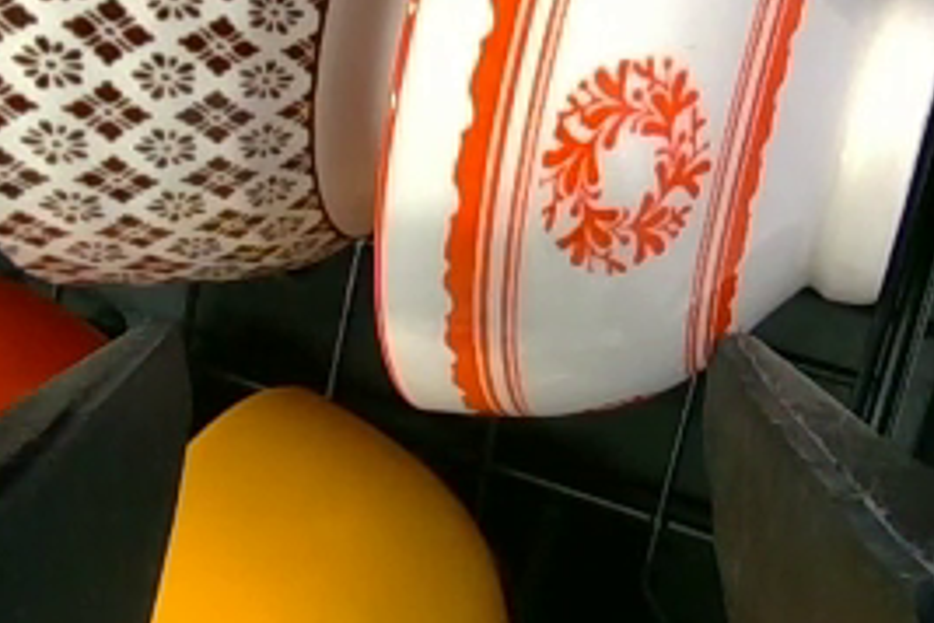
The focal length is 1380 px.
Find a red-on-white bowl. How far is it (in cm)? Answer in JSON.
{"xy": [673, 57], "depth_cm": 16.3}
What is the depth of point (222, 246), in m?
0.206
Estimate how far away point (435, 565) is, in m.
0.227
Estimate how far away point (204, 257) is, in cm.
20.9
